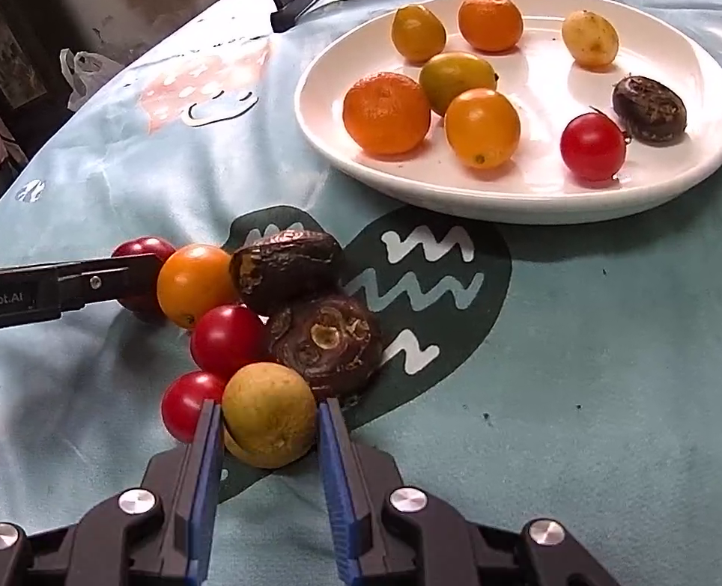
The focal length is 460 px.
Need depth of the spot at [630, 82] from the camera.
19.1 cm
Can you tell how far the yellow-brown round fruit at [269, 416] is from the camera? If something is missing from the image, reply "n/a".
11.8 cm
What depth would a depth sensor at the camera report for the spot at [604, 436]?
12.7 cm
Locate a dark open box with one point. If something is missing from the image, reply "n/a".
n/a
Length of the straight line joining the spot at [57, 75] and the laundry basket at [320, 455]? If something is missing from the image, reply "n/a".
n/a
